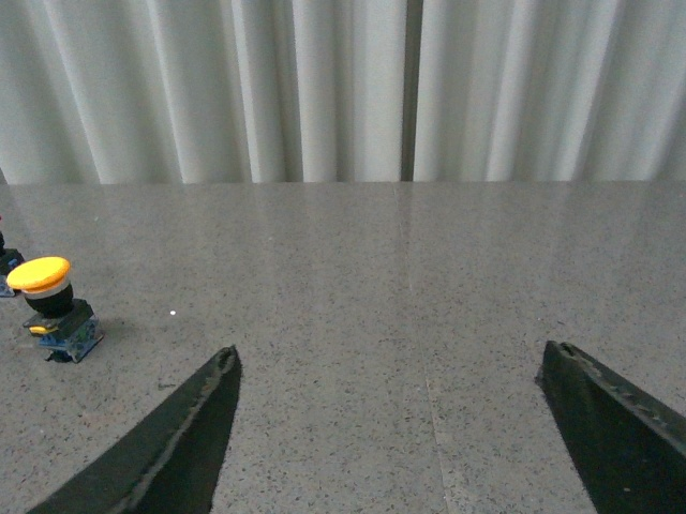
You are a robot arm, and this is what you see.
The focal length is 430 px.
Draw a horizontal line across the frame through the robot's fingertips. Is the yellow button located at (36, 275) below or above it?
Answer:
Above
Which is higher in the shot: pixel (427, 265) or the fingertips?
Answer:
Pixel (427, 265)
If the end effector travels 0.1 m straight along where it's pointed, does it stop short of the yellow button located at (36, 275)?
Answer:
Yep
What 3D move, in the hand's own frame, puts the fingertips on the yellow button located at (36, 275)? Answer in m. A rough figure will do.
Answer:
0.22 to the left; 0.09 down; 0.17 forward
